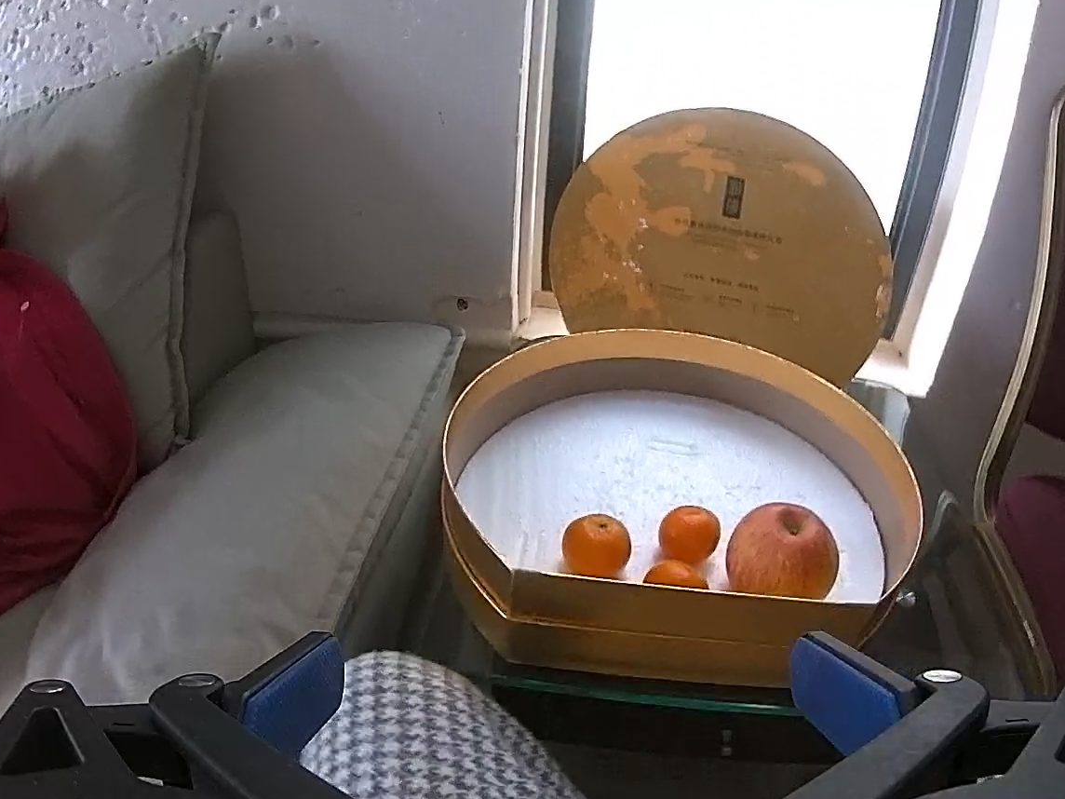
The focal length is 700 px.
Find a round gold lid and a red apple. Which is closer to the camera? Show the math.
Round gold lid: pixel (718, 223), depth ≈ 66.4 cm
Red apple: pixel (780, 550), depth ≈ 42.7 cm
Depths: 42.7 < 66.4
Closer: red apple
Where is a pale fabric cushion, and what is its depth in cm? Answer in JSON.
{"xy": [92, 172], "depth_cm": 52.8}
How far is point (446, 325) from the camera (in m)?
0.732
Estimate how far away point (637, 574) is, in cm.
48.0
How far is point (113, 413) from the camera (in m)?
0.557
